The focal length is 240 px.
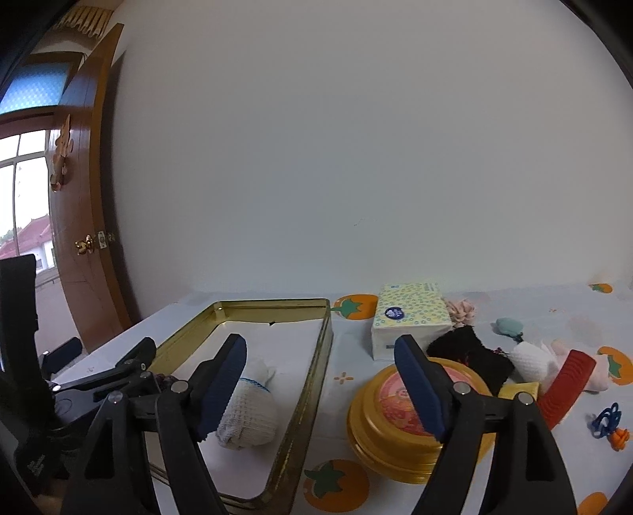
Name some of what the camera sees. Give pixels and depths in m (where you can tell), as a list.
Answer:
- white rolled cloth [530,358]
- blue hair tie [605,420]
- teal clip [510,327]: 0.254 m
- pink scrunchie [461,311]: 0.295 m
- black fuzzy cloth [470,356]: 0.216 m
- pink soft toy [599,377]

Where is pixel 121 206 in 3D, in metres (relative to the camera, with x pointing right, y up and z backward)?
(-0.655, 0.221, -0.596)

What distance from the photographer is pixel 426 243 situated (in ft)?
1.32

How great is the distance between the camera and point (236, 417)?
0.16 meters

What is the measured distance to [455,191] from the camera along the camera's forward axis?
1.163ft

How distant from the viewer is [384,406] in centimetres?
14.5

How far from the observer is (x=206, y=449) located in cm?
15.5

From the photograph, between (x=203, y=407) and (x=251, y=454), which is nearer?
(x=203, y=407)

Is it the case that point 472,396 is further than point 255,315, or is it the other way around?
point 255,315

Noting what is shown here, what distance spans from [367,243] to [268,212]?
202 millimetres

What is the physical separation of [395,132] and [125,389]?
0.46 meters

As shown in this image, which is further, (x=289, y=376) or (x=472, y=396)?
(x=289, y=376)

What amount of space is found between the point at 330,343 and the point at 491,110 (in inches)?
18.77

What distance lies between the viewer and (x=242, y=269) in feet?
1.73

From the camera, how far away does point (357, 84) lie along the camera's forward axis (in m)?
0.33

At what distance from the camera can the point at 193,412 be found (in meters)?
0.06

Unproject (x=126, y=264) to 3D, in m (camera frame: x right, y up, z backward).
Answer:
(-0.681, 0.029, -0.671)

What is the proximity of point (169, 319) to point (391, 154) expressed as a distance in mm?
531
